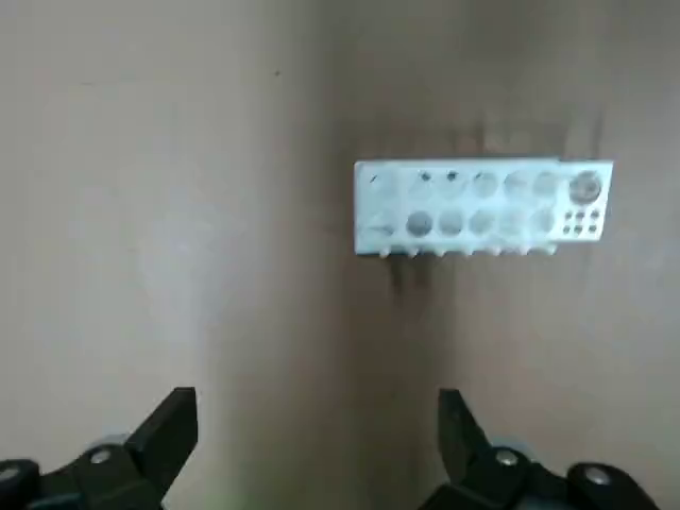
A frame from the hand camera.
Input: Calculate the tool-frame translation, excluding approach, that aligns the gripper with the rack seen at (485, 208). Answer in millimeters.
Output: 132 mm to the right / 70 mm up.
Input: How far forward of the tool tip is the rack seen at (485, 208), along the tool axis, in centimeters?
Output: ~22.3 cm.
